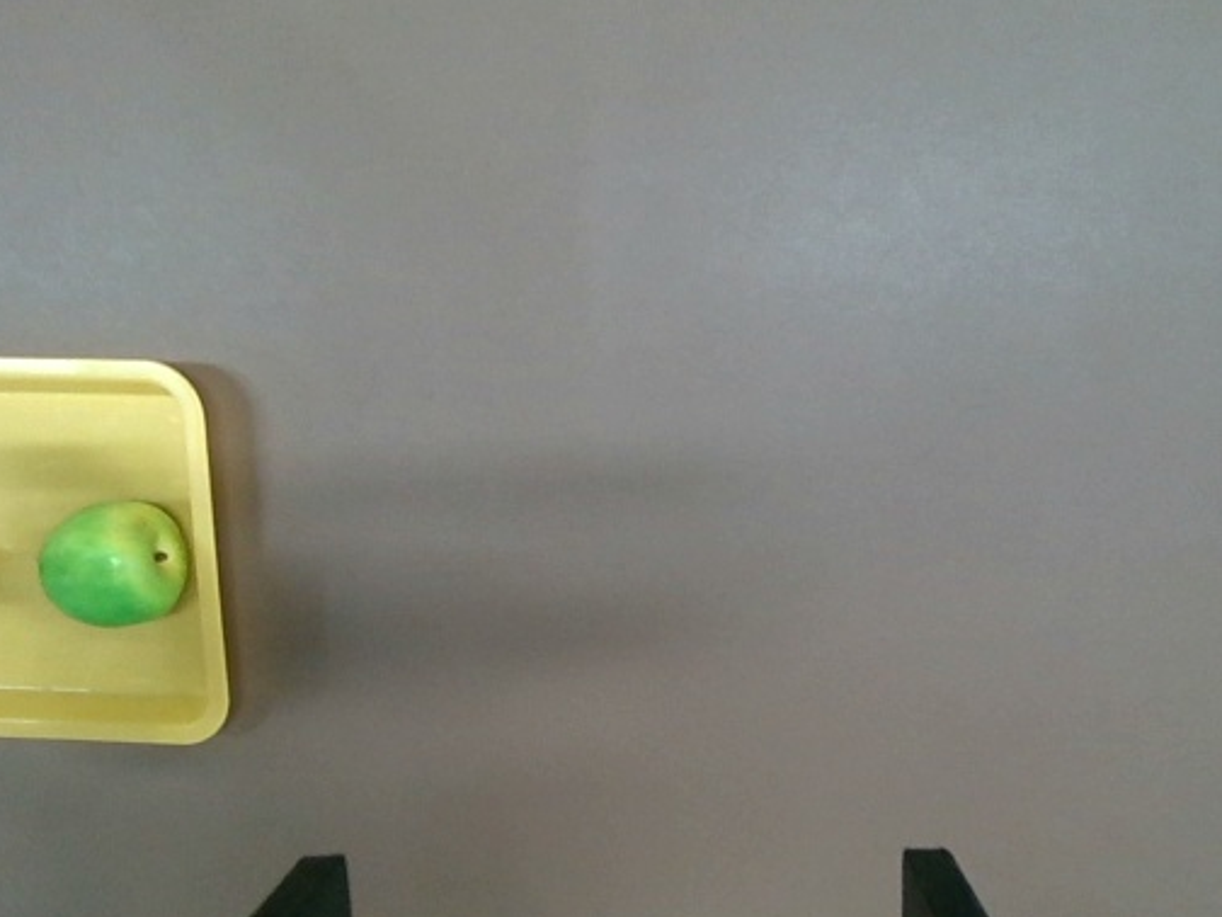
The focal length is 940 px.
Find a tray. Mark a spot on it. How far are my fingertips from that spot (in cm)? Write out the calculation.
Where the fingertips would meet: pixel (627, 869), depth: about 16.4 cm
Tray: pixel (18, 440), depth: about 63.8 cm
Ahead = object depth - fingertip depth = 63.8 - 16.4 = 47.4 cm
Right of the fingertips: about -45.0 cm
Down from the fingertips: about -12.0 cm
Distance = sqrt(ahead^2 + right^2 + down^2) = sqrt(47.4^2 + (-45.0)^2 + (-12.0)^2) = 66.5 cm
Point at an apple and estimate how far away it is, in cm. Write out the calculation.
Pixel: (115, 561)
Edge pixels: (113, 503), (113, 627)
Apparent size = 627 - 503 = 124 px
Actual size: about 7.9 cm
Distance from the camera = focal length * actual size / apparent size = 940 * 7.9 / 124 = 59.9 cm
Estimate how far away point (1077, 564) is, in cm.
61.3
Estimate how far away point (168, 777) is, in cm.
69.5
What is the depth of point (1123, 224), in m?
0.57
